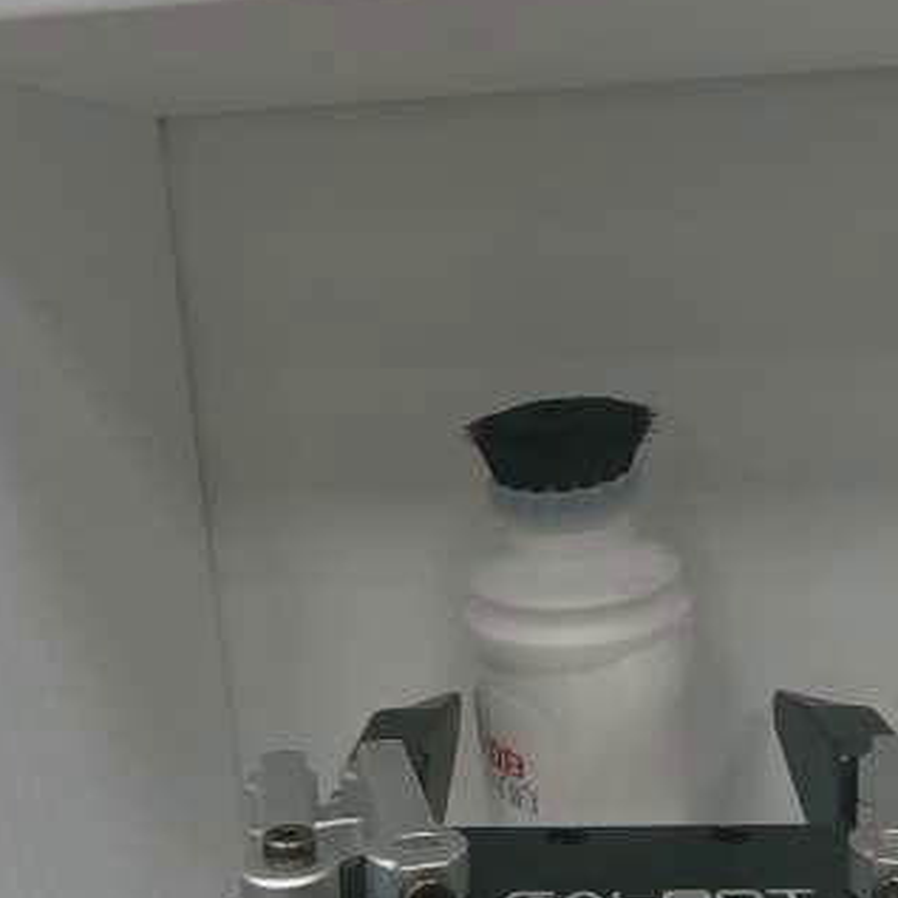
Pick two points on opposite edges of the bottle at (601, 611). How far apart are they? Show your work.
True size ≈ 3.8 cm
Edge pixels: (465, 611), (689, 611)
Size in pixels = 689 - 465 = 224 px
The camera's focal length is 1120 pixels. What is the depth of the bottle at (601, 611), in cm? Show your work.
Depth = focal length × true size / size in pixels = 1120 × 3.8 / 224 = 19.0 cm
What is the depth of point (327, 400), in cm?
22.9
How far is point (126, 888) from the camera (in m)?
0.192
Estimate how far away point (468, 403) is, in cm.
22.7
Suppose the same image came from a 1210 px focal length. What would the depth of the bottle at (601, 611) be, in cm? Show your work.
Depth = focal length × true size / size in pixels = 1210 × 3.8 / 224 = 20.5 cm
